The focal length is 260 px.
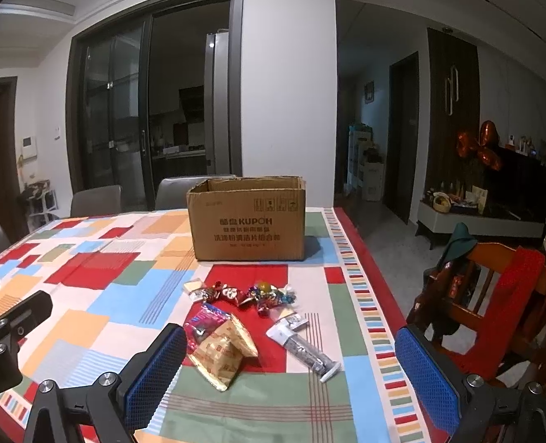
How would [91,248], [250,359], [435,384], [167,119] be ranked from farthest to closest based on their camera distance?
[167,119] > [91,248] > [250,359] > [435,384]

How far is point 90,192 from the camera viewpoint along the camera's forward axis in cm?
99.2

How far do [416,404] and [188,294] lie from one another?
381mm

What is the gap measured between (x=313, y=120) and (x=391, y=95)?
2268 millimetres

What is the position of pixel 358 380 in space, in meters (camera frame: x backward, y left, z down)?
(-0.240, -0.098, 0.182)

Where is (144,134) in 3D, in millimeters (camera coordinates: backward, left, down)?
(-1638, 945, -657)

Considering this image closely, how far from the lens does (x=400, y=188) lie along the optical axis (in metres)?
2.954

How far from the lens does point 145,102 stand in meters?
1.554

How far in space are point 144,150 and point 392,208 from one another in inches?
120.17

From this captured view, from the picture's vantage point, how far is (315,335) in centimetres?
31.7

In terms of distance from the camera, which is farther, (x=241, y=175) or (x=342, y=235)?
(x=241, y=175)

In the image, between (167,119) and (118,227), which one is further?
(167,119)

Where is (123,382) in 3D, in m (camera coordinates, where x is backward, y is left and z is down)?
(-0.059, 0.050, 0.049)

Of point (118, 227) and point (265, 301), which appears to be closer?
point (265, 301)

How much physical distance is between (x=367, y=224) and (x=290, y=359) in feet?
8.670

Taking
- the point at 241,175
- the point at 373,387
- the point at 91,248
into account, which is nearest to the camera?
the point at 373,387

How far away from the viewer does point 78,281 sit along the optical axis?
17.64 inches

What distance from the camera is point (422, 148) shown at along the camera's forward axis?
2.279 m

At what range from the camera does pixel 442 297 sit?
0.494m

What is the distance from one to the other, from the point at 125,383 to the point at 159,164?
3951 millimetres

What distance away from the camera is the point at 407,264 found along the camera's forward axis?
1848 mm

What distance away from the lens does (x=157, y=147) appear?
3.746 metres

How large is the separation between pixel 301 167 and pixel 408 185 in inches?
72.37
